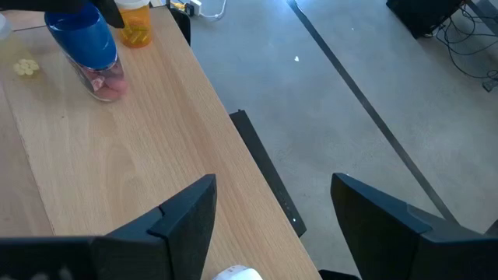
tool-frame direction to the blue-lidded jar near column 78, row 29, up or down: Up.
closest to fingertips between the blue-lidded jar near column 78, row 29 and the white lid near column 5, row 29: The blue-lidded jar.
